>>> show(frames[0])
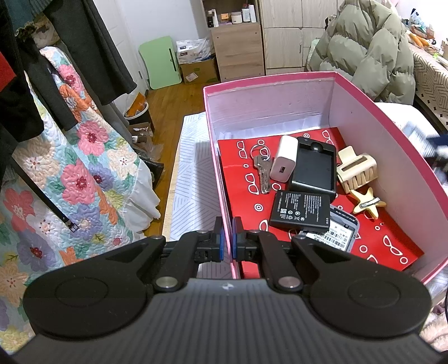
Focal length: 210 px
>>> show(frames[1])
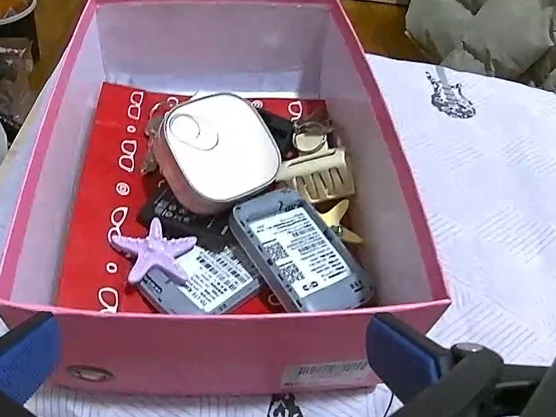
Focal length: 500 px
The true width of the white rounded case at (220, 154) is 7.8 centimetres.
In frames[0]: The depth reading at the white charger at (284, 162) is 22.4 centimetres.
